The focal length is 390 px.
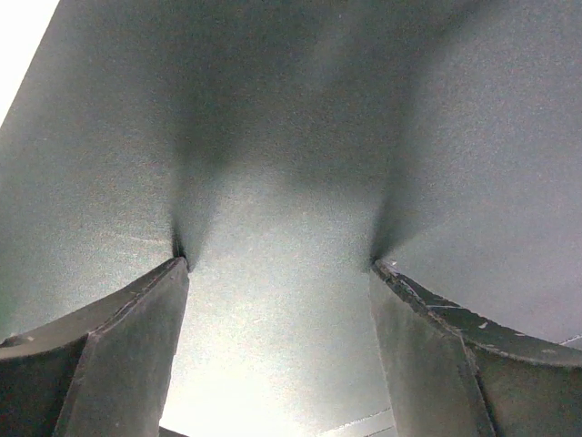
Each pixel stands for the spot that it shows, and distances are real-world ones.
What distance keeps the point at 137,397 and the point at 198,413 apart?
165 mm

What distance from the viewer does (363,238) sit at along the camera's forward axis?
140mm

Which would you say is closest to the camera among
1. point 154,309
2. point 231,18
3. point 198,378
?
point 231,18

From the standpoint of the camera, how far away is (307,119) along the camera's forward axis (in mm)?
108

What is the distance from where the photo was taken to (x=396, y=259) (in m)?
0.15

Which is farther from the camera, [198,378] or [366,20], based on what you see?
[198,378]

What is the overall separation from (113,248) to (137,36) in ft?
0.26

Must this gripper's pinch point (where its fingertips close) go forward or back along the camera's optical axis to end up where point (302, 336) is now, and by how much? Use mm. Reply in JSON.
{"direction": "forward", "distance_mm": 34}

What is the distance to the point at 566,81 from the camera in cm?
10.2

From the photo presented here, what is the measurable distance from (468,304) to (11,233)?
0.18 meters

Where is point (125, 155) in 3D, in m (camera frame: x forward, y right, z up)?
(0.114, -0.049, 0.019)

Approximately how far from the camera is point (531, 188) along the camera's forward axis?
0.13 m

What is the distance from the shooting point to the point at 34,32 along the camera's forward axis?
90mm

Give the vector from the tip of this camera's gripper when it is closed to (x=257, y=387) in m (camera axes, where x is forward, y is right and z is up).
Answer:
(0.069, -0.012, -0.075)

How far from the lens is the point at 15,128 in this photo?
4.23 inches

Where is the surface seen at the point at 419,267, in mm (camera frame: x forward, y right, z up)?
(151, 49, -18)

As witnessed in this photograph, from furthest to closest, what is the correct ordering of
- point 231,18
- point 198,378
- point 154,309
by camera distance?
1. point 198,378
2. point 154,309
3. point 231,18

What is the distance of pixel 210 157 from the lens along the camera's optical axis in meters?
0.12

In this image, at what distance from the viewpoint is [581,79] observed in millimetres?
102

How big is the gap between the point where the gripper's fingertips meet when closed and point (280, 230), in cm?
2.0

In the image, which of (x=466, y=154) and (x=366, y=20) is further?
(x=466, y=154)

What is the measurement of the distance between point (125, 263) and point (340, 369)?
0.400ft

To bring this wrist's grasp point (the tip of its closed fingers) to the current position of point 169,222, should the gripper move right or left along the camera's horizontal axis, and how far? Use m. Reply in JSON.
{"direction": "left", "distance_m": 0.035}

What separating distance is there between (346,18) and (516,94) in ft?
0.16

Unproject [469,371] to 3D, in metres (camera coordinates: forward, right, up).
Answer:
(0.072, 0.032, -0.028)

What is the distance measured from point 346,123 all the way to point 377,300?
6.3 centimetres

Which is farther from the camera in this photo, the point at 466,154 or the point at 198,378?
the point at 198,378
